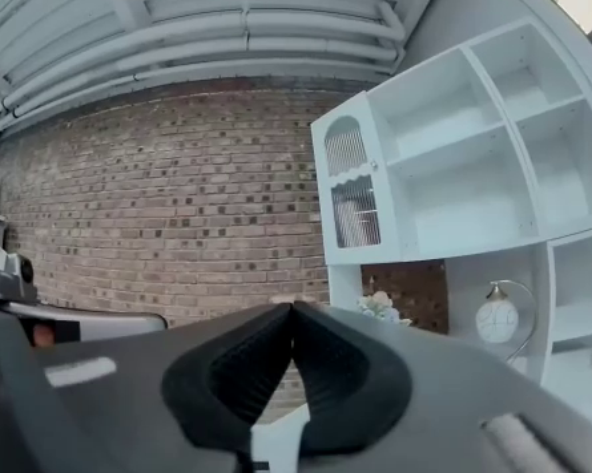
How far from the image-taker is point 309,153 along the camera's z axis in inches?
43.48

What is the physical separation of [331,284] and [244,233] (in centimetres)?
51.5

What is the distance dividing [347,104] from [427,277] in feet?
3.515

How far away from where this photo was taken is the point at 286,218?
41.50 inches

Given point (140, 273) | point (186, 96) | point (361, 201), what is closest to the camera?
point (361, 201)

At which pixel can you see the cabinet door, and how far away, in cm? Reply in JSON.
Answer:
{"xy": [354, 194], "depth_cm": 71.6}

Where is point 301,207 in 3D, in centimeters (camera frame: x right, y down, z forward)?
(2.9, -15.2, 106.7)

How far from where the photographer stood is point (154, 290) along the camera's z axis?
949mm

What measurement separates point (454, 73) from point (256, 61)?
3.727 feet

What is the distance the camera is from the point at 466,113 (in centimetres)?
56.7

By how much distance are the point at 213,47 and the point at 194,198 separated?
929 millimetres

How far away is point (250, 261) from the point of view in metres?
1.016

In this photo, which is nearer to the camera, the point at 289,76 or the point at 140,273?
the point at 140,273

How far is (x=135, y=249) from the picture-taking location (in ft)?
3.129

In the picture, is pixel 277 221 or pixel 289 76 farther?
pixel 289 76

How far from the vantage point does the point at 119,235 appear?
0.947 meters

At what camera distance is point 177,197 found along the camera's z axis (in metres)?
1.002

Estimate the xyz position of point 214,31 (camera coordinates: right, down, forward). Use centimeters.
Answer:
(-49.0, -120.4, 76.3)
